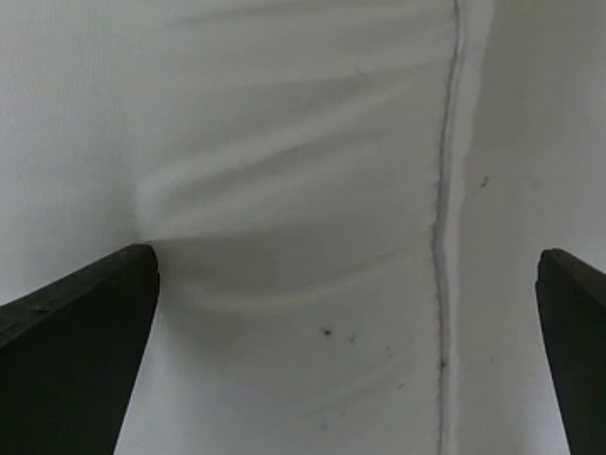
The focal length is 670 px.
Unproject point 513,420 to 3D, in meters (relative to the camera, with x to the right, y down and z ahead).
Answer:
(0.088, 0.080, 0.277)

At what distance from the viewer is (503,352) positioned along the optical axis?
0.275 metres

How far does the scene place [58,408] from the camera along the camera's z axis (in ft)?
0.368

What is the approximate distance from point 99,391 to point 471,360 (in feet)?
0.620

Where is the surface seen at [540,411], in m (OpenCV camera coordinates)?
(0.098, 0.076, 0.271)

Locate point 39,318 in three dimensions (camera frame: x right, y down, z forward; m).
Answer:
(-0.039, 0.013, 0.106)

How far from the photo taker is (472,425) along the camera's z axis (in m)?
0.285

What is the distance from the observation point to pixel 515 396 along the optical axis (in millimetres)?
275

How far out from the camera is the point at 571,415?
123 millimetres

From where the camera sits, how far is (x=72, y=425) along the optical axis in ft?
0.386

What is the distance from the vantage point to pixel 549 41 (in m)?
0.248

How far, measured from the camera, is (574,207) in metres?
0.253

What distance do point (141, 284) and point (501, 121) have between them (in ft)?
0.558

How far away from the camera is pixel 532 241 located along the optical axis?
262 mm
